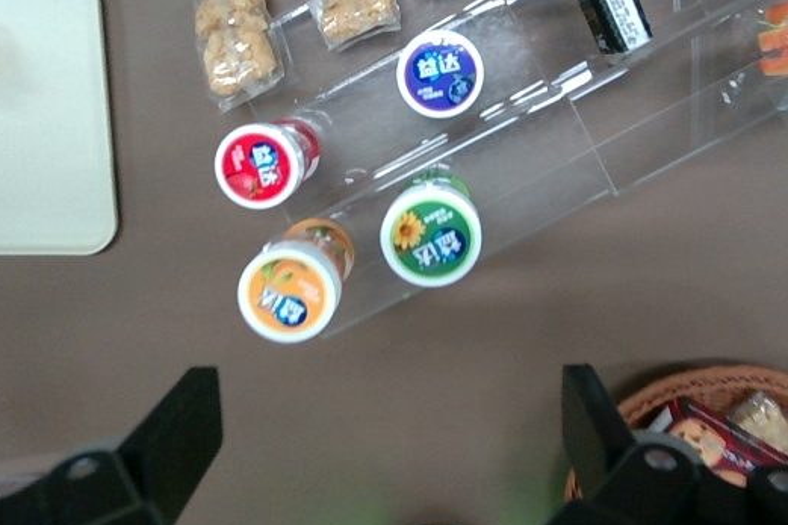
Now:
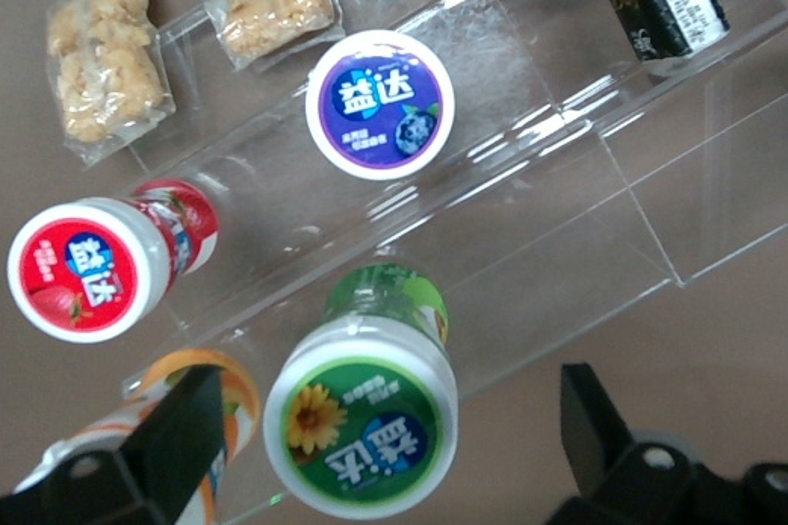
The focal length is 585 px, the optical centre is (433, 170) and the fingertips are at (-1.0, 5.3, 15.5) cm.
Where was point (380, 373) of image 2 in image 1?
[443, 207]
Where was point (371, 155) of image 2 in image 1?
[434, 102]
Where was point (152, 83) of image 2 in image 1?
[271, 56]
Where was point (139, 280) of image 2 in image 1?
[292, 172]
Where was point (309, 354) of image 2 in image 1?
[406, 196]
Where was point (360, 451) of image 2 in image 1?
[431, 248]
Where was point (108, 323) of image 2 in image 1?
[271, 196]
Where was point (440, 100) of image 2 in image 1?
[475, 72]
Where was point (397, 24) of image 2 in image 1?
[444, 24]
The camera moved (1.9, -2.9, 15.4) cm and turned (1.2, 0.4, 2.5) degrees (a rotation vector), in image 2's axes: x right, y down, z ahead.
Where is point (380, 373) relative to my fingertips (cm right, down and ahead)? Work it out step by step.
In image 1: (443, 207)
Lens distortion: small
With the camera's turn undone = (443, 207) rotated by (-1.2, -0.4, -2.5) degrees = (441, 219)
Shift in y = 219 - 373 = -154 px
Pixels from centre = 219 - 170 = 49 px
Depth = (focal length * move down - pixels from centre * move ahead) / shift = (585 * (-2.9) - 49 * 15.4) / (-154) = (-1696.5 - 754.6) / (-154) = -2451.1 / (-154) = 15.9 cm
Right of the camera = (x - centre x) * depth / focal length = (380 - 433) * 15.9 / 585 = -1.4 cm
Down from the camera = (y - centre y) * depth / focal length = (373 - 170) * 15.9 / 585 = 5.5 cm
Offset = (right, down, depth) - fingertips = (-1.4, 5.5, 15.9) - (-1.0, 5.3, 15.5) = (-0.4, 0.2, 0.4) cm
Between the fingers? yes
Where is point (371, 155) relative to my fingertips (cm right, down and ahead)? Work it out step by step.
In image 1: (434, 102)
Lens distortion: small
With the camera's turn undone = (434, 102) rotated by (-1.2, -0.4, -2.5) degrees = (427, 114)
Shift in x = 427 - 371 = 56 px
Pixels from centre = 427 - 433 = -6 px
Depth = (focal length * move right - pixels from centre * move ahead) / shift = (585 * 1.9 - (-6) * 15.4) / 56 = (1111.5 - (-92.4)) / 56 = 1203.9 / 56 = 21.5 cm
Right of the camera = (x - centre x) * depth / focal length = (371 - 433) * 21.5 / 585 = -2.3 cm
Down from the camera = (y - centre y) * depth / focal length = (155 - 170) * 21.5 / 585 = -0.6 cm
Offset = (right, down, depth) - fingertips = (-2.3, -0.6, 21.5) - (-1.0, 5.3, 15.5) = (-1.3, -5.9, 6.0) cm
Between the fingers? no
